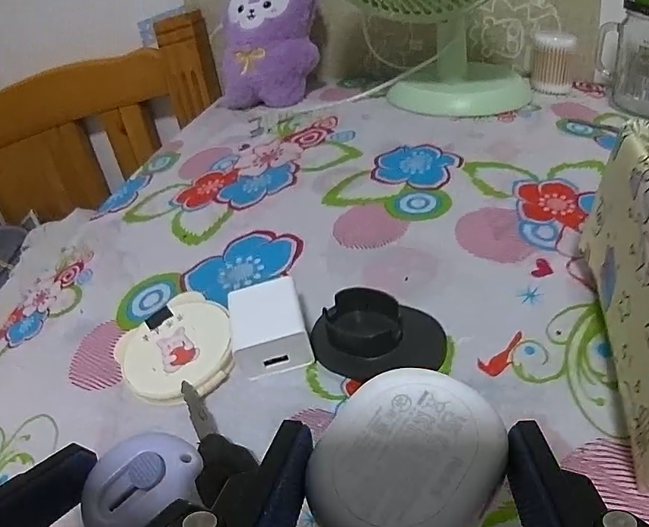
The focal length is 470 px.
The segment joining the floral-clothed tabletop near (413, 220) and point (421, 103) has a length of 0.223 m.
Going straight from point (433, 375) to the grey egg-shaped case near (405, 471) covers 0.027 m.
The estimated depth of the grey egg-shaped case near (405, 471) from the camera is 0.095 m.
